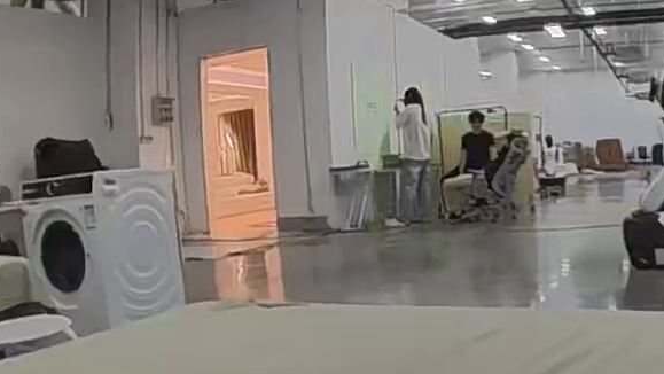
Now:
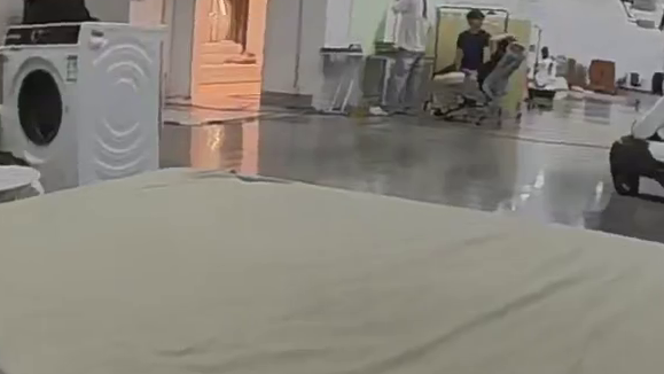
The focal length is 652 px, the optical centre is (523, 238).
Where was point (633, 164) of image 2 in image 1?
[647, 237]
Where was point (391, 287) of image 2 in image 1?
out of view
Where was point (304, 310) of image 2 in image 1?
out of view
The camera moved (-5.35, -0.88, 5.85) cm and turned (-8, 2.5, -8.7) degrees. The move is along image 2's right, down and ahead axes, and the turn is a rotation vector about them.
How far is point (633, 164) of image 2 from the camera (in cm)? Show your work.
Match in image 1: (647, 237)
Lens distortion: small
With the camera's turn undone = (647, 237) rotated by (8, -2.5, 8.7) degrees = (624, 163)
Parallax in x = 624 - 633 = -9 px, too small to triangulate
Depth by eye: about 409.4 cm
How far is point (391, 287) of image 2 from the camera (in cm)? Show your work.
Match in image 1: out of view, so can't triangulate
Depth by eye: about 79.7 cm
